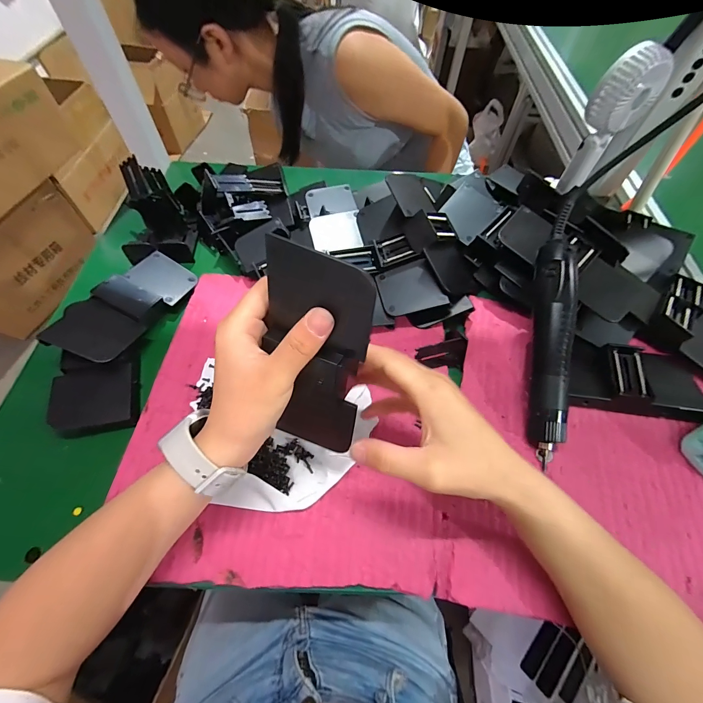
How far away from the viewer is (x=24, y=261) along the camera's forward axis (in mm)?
1217

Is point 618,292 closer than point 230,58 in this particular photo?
Yes

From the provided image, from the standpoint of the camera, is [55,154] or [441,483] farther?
[55,154]

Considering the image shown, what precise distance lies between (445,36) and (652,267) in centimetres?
216.4

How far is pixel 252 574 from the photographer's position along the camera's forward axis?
27.5 centimetres

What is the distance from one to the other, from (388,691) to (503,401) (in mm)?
324

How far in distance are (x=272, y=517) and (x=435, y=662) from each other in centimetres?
32.9

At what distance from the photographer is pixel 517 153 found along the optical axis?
184.0 centimetres

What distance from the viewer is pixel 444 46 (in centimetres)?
188.6

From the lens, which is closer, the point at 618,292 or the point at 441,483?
the point at 441,483

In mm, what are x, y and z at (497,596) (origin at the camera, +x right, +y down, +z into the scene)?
(118, 198, 270)

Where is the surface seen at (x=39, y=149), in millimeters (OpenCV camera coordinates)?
(-1010, -653, 1074)

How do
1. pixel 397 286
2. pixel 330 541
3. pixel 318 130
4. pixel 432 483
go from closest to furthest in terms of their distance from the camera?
pixel 432 483 → pixel 330 541 → pixel 397 286 → pixel 318 130

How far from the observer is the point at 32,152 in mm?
1061

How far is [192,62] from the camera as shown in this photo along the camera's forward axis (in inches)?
21.79

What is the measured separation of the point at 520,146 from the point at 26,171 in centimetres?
217.3

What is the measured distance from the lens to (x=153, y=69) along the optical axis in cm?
156.5

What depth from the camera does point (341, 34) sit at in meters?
0.531

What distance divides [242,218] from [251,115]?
114.5 centimetres

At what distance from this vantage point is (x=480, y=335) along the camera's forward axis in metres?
0.401

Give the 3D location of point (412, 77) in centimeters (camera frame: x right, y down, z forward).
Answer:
(10.8, -48.8, 59.5)

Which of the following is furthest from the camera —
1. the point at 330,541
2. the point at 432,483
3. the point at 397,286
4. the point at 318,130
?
the point at 318,130

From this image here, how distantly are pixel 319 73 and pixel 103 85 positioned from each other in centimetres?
32.7
